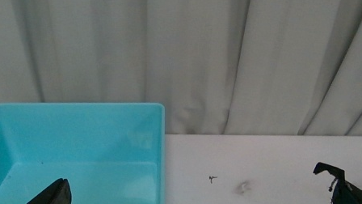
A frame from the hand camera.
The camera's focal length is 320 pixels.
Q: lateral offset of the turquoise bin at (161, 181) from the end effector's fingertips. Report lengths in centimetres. left by 1.4 cm
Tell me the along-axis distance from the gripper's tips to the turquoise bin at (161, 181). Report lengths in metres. 0.175 m
